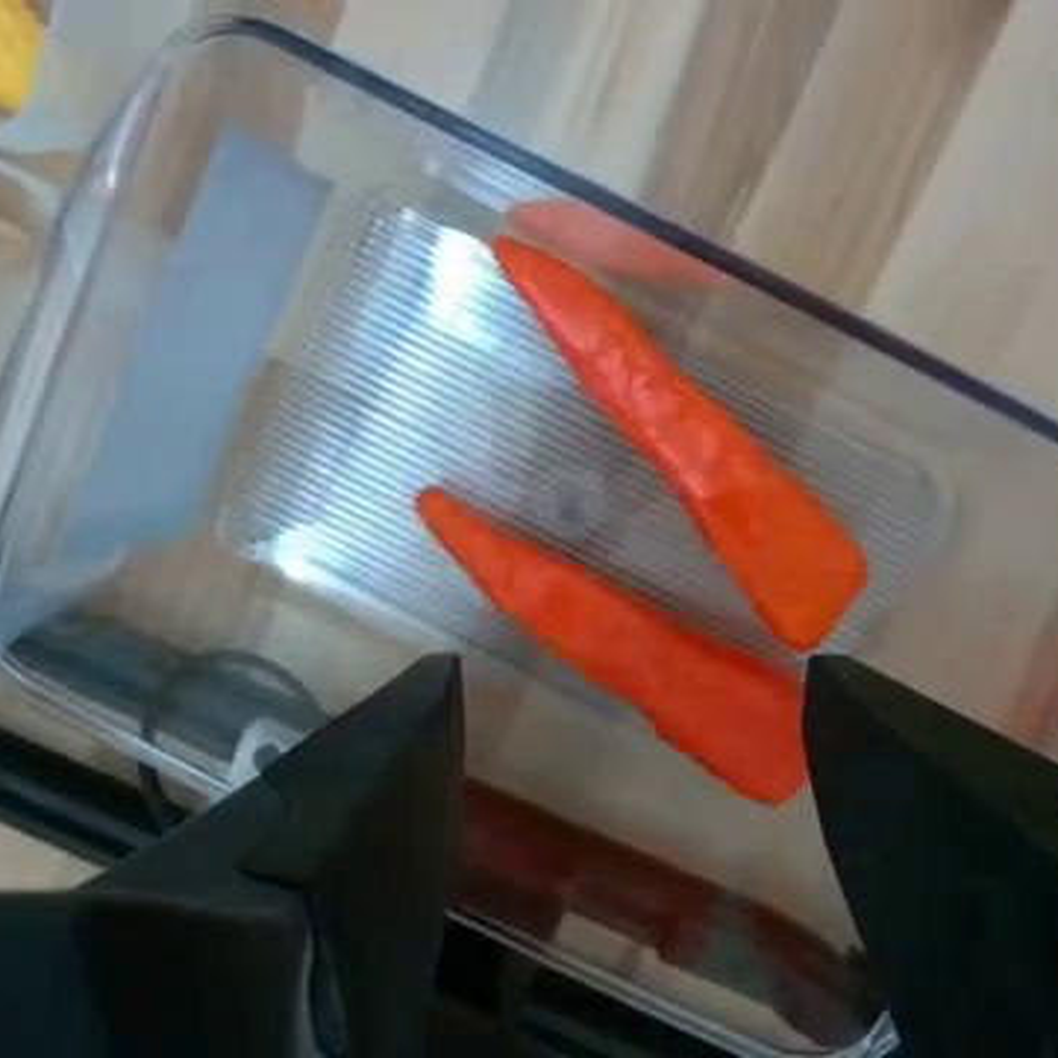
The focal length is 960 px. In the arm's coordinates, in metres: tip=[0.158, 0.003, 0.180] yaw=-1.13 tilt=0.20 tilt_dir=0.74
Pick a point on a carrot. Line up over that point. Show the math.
Carrot: at (789, 553)
Spot straight below the gripper: (618, 499)
Error right in the image: about 0.047 m
Error up in the image: about -0.010 m
Image right, in the arm's axes = (cos(yaw), sin(yaw)) = (cos(-1.13), sin(-1.13)) = (0.427, -0.904)
Image up, in the arm's axes = (-sin(yaw), cos(yaw)) = (0.904, 0.427)
Move = error right * image right + error up * image up = 0.047 * (0.427, -0.904) + (-0.010) * (0.904, 0.427) = (0.011, -0.047) m
New position = tip + move = (0.158, 0.003) + (0.011, -0.047) = (0.169, -0.044) m
Length of the move = sqrt(0.011^2 + (-0.047)^2) = 0.048 m
Lined up before moving (within 0.02 m)? 0.048 >= 0.02, so no
